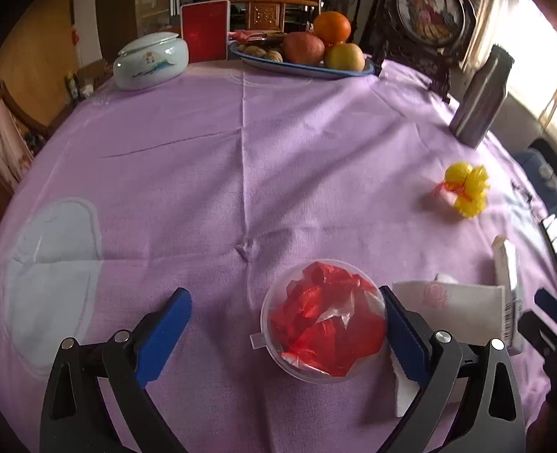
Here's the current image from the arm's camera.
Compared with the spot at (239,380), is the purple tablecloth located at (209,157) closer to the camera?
No
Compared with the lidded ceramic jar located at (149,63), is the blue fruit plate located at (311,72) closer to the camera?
No
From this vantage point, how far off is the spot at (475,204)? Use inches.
6 inches
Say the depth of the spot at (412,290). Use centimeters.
11 centimeters
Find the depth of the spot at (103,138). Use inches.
8 inches
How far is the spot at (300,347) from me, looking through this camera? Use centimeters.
8 centimeters
